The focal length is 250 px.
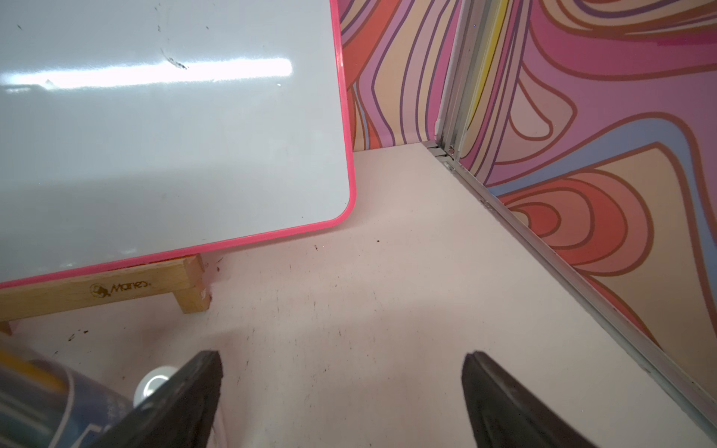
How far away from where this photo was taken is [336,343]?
0.19 meters

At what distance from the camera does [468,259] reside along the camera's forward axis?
25.0 cm

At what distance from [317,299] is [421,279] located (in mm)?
95

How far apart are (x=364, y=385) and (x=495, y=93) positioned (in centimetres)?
37.8

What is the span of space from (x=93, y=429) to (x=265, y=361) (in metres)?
0.09

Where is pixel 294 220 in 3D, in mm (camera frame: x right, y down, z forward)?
(-46, -3, 220)

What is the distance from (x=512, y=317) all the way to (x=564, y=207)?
16.0cm

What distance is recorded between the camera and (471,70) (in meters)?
0.38

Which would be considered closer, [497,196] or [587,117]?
[587,117]

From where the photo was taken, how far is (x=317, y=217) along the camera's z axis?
0.22m

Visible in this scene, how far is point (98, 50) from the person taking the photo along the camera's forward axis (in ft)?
0.54

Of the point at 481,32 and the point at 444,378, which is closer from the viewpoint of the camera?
the point at 444,378

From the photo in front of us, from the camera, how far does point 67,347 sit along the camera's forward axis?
7.40 inches

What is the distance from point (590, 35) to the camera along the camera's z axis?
0.778 ft

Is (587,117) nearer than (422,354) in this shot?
No

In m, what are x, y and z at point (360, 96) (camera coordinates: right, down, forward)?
(0.022, -0.192, 0.405)

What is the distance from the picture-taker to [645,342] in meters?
0.21
